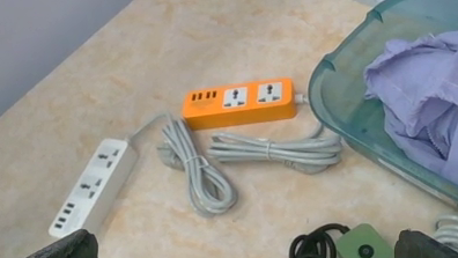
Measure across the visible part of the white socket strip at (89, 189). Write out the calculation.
Physical span ≈ 5.7 cm
Opposite edges: (77, 182), (112, 202)
Apparent span = sqrt((112 - 77)^2 + (202 - 182)^2) = 40 px
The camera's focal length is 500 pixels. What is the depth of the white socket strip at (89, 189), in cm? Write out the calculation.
Depth = focal length * physical span / apparent span = 500 * 5.7 / 40 = 71.2 cm
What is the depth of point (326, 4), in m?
0.799
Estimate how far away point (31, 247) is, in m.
0.688
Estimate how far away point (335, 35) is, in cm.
75.5
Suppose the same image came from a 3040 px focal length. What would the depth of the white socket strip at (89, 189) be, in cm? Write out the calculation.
Depth = focal length * physical span / apparent span = 3040 * 5.7 / 40 = 433.2 cm
